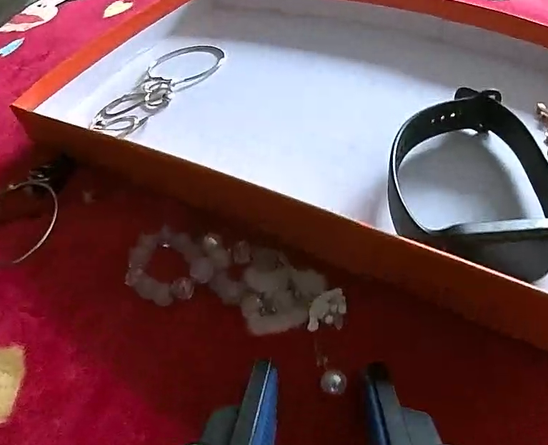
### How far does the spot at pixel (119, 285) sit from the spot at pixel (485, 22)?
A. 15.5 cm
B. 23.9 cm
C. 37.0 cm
B. 23.9 cm

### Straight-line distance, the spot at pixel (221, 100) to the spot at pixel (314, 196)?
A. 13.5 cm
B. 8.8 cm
B. 8.8 cm

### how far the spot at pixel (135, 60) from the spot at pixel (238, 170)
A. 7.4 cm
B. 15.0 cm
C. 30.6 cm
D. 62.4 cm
B. 15.0 cm

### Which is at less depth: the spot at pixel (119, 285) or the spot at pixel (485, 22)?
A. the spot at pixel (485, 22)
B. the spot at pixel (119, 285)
B. the spot at pixel (119, 285)

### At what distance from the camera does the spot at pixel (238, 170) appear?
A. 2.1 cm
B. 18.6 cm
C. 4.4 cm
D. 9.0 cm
B. 18.6 cm

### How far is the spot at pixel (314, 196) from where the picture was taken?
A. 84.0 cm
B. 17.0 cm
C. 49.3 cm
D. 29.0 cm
B. 17.0 cm

